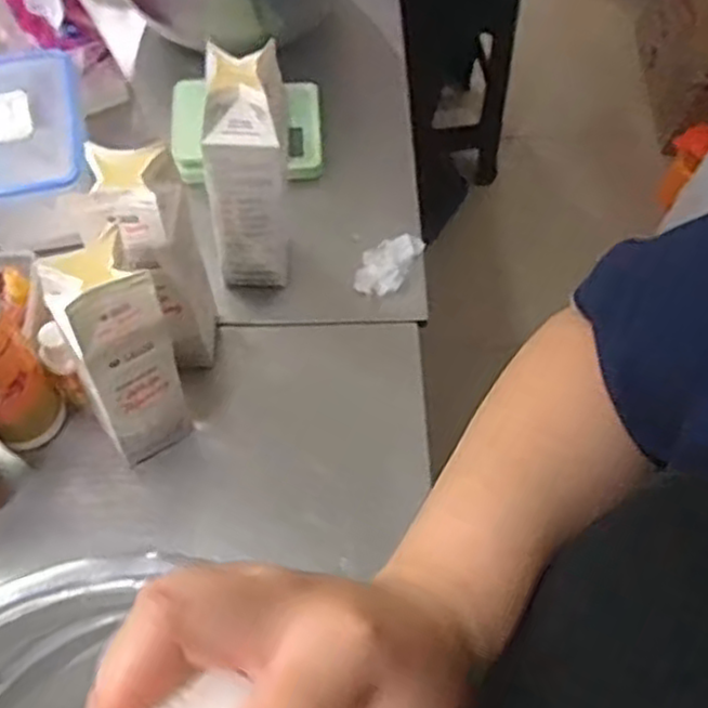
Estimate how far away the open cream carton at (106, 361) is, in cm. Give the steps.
Endpoints: (73, 250), (144, 463)
True size ≈ 19.5 cm
Size in the image = sqrt((144 - 73)^2 + (463 - 250)^2) = 225 px
Focal length ≈ 770 px
Distance from the camera = focal length * true size / size in the image = 770 * 19.5 / 225 = 66.7 cm
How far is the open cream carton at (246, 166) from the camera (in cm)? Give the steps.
Endpoints: (244, 55), (247, 289)
True size ≈ 22.6 cm
Size in the image = sqrt((247 - 244)^2 + (289 - 55)^2) = 234 px
Distance from the camera = focal length * true size / size in the image = 770 * 22.6 / 234 = 74.4 cm
